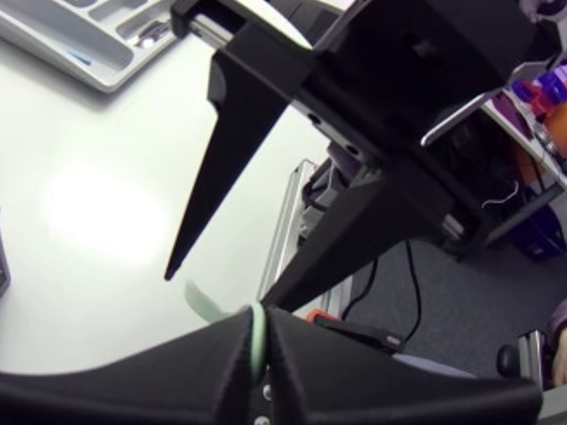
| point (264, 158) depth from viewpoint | 0.52 m |
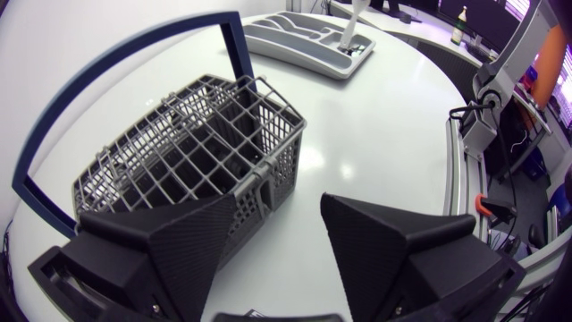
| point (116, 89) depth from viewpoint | 0.46 m |
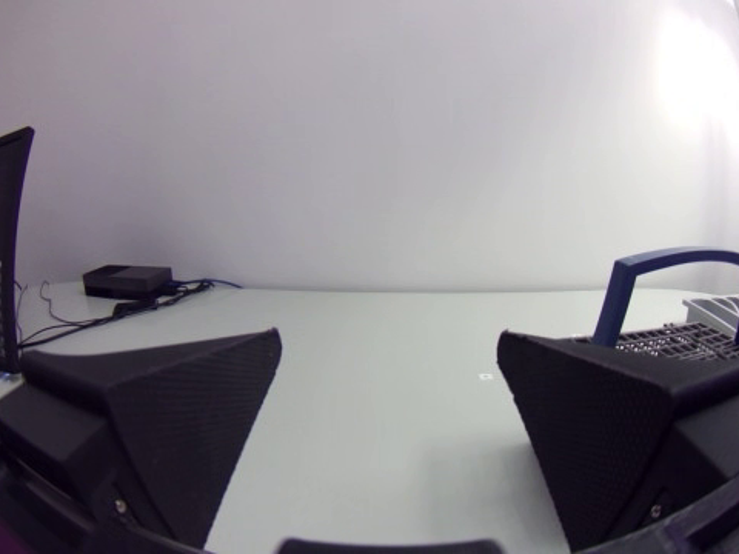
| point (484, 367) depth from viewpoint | 0.47 m |
